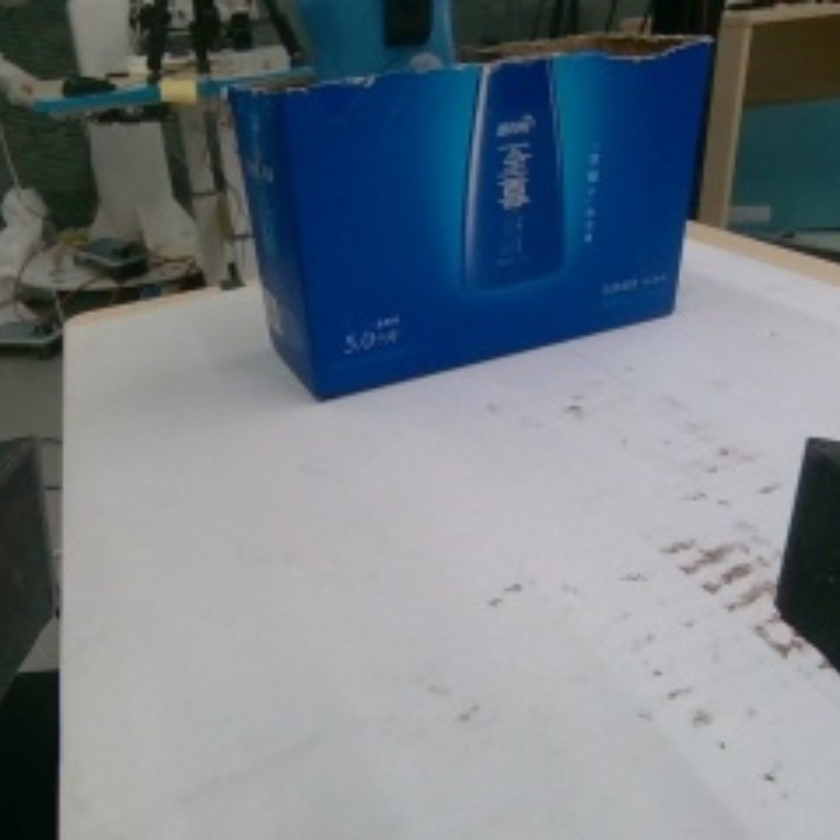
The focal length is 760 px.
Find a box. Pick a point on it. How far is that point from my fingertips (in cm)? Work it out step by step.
Where the fingertips would meet: at (402, 463), depth ≈ 11.2 cm
Box: at (470, 190), depth ≈ 40.6 cm
Forward = object depth − fingertip depth = 40.6 − 11.2 = 29.4 cm
Right of the fingertips ≈ 6.0 cm
Down from the fingertips ≈ -12.8 cm
Distance = √(forward² + right² + down²) = √(29.4² + 6.0² + (-12.8)²) = 32.6 cm
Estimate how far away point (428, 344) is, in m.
0.439
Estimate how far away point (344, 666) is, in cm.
25.7
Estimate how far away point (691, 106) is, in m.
0.426
